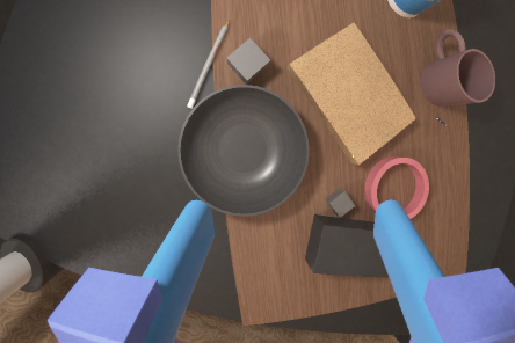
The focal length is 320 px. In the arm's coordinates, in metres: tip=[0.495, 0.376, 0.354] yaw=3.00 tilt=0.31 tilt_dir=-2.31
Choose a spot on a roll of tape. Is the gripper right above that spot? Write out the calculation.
Roll of tape: pixel (419, 180)
Spot straight below the gripper: (256, 159)
Gap right in the image ≈ 0.231 m
Gap up in the image ≈ -0.036 m
Image right, in the arm's axes = (cos(yaw), sin(yaw)) = (cos(3.00), sin(3.00)) = (-0.990, 0.141)
Image up, in the arm's axes = (-sin(yaw), cos(yaw)) = (-0.141, -0.990)
Move = gap right · image right + gap up · image up = 0.231 · (-0.990, 0.141) + (-0.036) · (-0.141, -0.990) = (-0.224, 0.068) m
New position = tip + move = (0.495, 0.376) + (-0.224, 0.068) = (0.271, 0.444) m
Distance to move = √((-0.224)² + 0.068²) = 0.234 m
Lined up (within 0.02 m)? 0.234 ≥ 0.02, so no
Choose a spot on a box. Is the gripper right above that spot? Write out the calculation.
Box: pixel (352, 93)
Spot straight below the gripper: (256, 159)
Gap right in the image ≈ 0.119 m
Gap up in the image ≈ 0.084 m
Image right, in the arm's axes = (cos(yaw), sin(yaw)) = (cos(3.00), sin(3.00)) = (-0.990, 0.141)
Image up, in the arm's axes = (-sin(yaw), cos(yaw)) = (-0.141, -0.990)
Move = gap right · image right + gap up · image up = 0.119 · (-0.990, 0.141) + 0.084 · (-0.141, -0.990) = (-0.130, -0.066) m
New position = tip + move = (0.495, 0.376) + (-0.130, -0.066) = (0.365, 0.310) m
Distance to move = √((-0.130)² + (-0.066)²) = 0.146 m
Lined up (within 0.02 m)? 0.146 ≥ 0.02, so no
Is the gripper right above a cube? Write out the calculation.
Cube: pixel (247, 60)
Spot straight below the gripper: (256, 159)
Gap right in the image ≈ -0.012 m
Gap up in the image ≈ 0.120 m
Image right, in the arm's axes = (cos(yaw), sin(yaw)) = (cos(3.00), sin(3.00)) = (-0.990, 0.141)
Image up, in the arm's axes = (-sin(yaw), cos(yaw)) = (-0.141, -0.990)
Move = gap right · image right + gap up · image up = -0.012 · (-0.990, 0.141) + 0.120 · (-0.141, -0.990) = (-0.005, -0.120) m
New position = tip + move = (0.495, 0.376) + (-0.005, -0.120) = (0.490, 0.256) m
Distance to move = √((-0.005)² + (-0.120)²) = 0.120 m
Lined up (within 0.02 m)? 0.120 ≥ 0.02, so no
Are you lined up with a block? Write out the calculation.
Block: pixel (340, 202)
Spot straight below the gripper: (256, 159)
Gap right in the image ≈ 0.105 m
Gap up in the image ≈ -0.056 m
Image right, in the arm's axes = (cos(yaw), sin(yaw)) = (cos(3.00), sin(3.00)) = (-0.990, 0.141)
Image up, in the arm's axes = (-sin(yaw), cos(yaw)) = (-0.141, -0.990)
Move = gap right · image right + gap up · image up = 0.105 · (-0.990, 0.141) + (-0.056) · (-0.141, -0.990) = (-0.096, 0.070) m
New position = tip + move = (0.495, 0.376) + (-0.096, 0.070) = (0.399, 0.446) m
Distance to move = √((-0.096)² + 0.070²) = 0.119 m
Lined up (within 0.02 m)? 0.119 ≥ 0.02, so no
